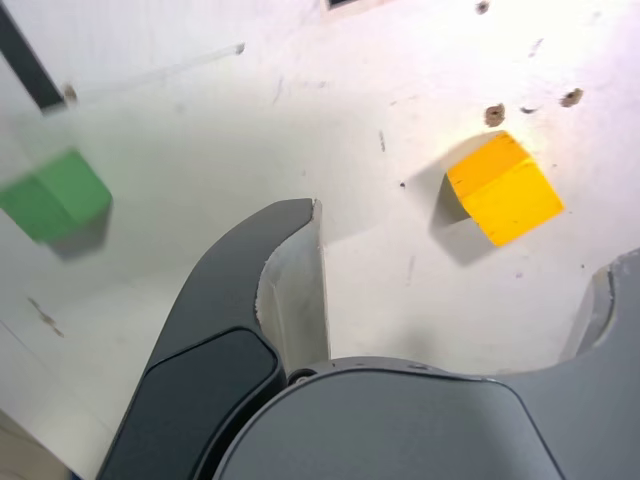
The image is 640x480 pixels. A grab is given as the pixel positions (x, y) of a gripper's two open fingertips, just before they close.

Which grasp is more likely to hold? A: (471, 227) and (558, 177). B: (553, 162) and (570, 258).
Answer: A

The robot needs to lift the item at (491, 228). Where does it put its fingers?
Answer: [[451, 212], [549, 150]]

